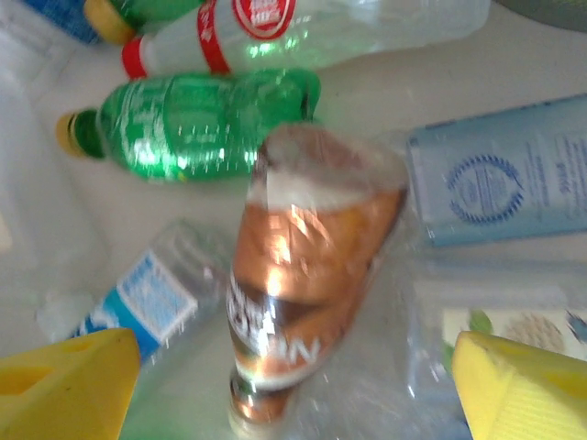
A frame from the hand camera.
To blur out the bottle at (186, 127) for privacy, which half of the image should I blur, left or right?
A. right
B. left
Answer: B. left
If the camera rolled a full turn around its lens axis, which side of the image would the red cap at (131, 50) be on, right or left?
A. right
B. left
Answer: B. left
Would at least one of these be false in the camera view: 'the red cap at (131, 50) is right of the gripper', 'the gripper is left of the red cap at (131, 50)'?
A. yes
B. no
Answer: A. yes
